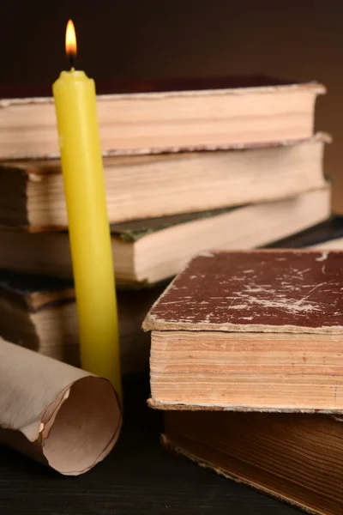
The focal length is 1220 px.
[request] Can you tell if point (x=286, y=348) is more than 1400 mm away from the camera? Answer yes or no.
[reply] No.
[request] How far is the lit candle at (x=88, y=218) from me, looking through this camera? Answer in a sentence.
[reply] The range from the camera to the lit candle at (x=88, y=218) is 622 mm.
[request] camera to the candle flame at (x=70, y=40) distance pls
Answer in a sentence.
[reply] Looking through the camera, the candle flame at (x=70, y=40) is about 626 mm away.
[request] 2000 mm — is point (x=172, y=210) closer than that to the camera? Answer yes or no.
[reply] Yes.
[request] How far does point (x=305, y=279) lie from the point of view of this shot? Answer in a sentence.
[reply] The picture puts point (x=305, y=279) at a depth of 612 mm.
